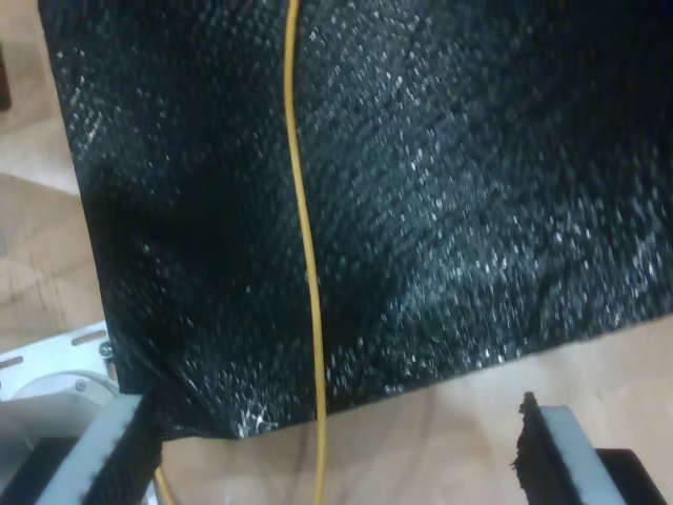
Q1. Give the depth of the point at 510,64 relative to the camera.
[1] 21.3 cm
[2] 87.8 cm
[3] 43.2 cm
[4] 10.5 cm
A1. [3]

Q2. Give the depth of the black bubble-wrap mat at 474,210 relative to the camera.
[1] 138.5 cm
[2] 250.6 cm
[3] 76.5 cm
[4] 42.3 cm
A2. [4]

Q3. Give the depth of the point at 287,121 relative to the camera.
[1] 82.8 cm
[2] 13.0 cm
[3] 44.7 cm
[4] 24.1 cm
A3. [3]

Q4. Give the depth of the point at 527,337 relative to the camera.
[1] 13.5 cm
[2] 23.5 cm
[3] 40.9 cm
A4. [3]

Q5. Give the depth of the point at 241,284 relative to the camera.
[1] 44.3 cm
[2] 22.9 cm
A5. [1]

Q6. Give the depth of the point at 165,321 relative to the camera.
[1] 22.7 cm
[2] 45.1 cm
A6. [2]

